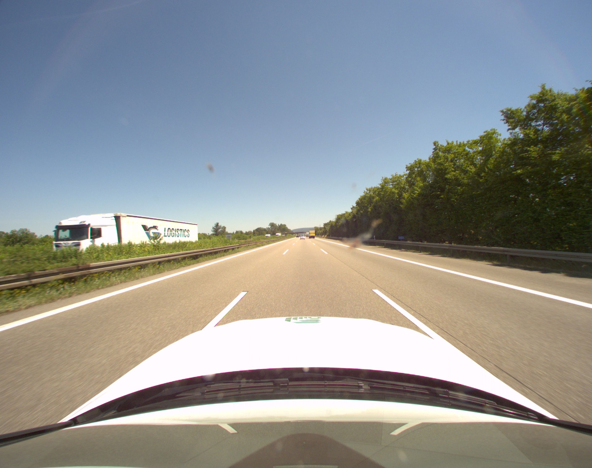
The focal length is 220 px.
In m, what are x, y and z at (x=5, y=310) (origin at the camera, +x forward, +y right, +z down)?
(4.60, -6.12, 1.60)

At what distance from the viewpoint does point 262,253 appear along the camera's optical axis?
60.6 feet

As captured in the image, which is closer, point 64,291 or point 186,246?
point 64,291

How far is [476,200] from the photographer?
16216 millimetres

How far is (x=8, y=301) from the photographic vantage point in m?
4.96

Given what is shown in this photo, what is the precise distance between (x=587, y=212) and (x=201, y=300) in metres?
15.8

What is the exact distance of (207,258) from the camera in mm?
14835

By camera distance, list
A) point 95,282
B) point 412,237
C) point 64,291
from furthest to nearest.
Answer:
point 412,237 → point 95,282 → point 64,291

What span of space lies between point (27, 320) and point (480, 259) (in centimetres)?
1753

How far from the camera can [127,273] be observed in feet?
25.8

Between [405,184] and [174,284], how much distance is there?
28015 millimetres

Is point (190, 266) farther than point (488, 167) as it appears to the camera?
No

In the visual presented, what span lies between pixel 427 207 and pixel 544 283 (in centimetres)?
1648

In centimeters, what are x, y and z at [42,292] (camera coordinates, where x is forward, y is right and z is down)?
(549, -638, 147)

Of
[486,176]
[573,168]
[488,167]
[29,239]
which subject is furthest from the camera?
[29,239]

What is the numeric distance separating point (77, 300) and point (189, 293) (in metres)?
2.58

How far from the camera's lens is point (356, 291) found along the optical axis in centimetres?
590

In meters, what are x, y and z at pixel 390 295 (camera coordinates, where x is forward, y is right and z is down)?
(5.40, 2.21, 1.50)

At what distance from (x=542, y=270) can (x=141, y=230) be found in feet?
89.3

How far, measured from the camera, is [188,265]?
39.0ft

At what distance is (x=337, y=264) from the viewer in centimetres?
1111

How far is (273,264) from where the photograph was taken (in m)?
11.9

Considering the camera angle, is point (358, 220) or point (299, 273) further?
point (358, 220)
